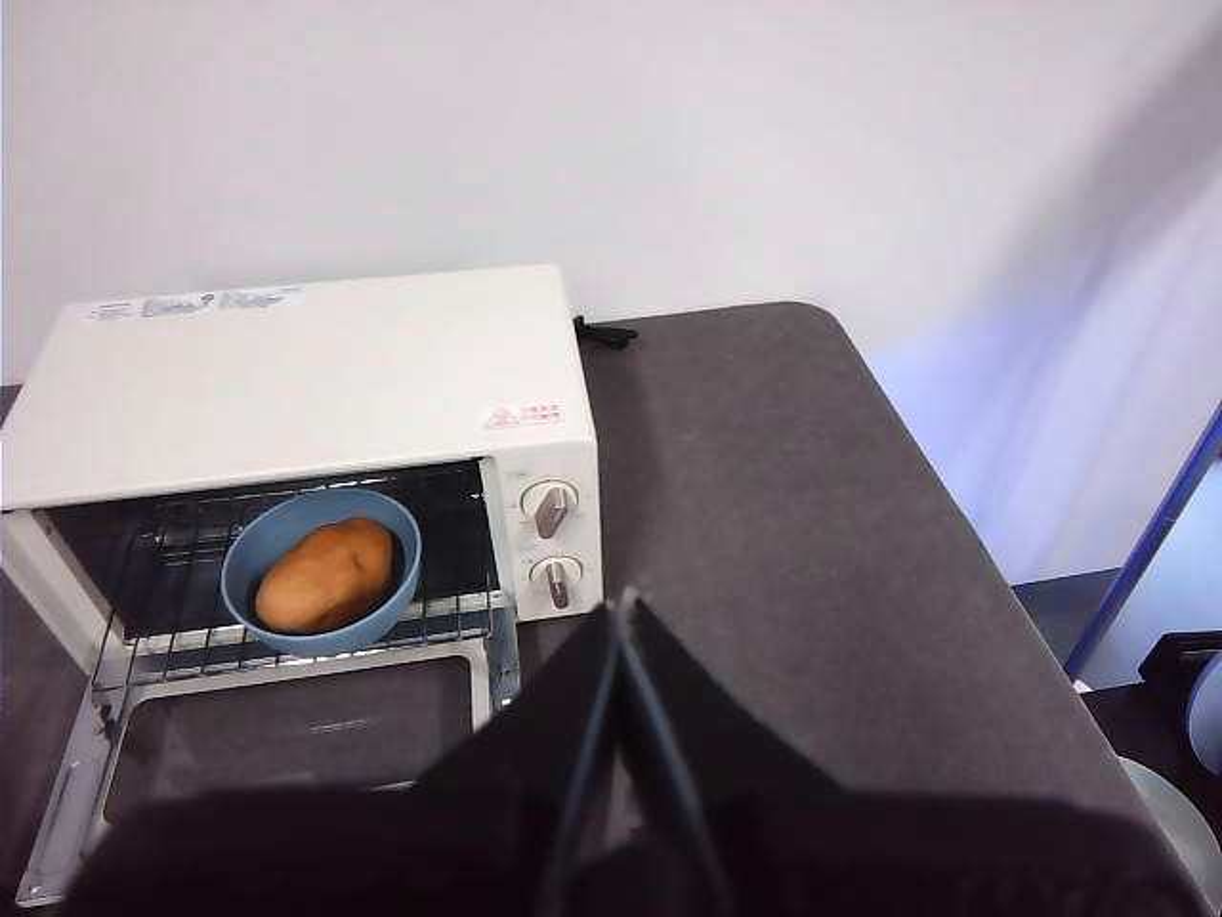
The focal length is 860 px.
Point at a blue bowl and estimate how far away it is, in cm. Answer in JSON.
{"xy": [270, 537], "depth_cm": 55.5}
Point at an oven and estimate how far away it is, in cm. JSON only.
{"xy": [287, 383], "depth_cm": 55.3}
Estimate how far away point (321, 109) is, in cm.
73.6
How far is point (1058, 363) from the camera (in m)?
1.17
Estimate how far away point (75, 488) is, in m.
0.48
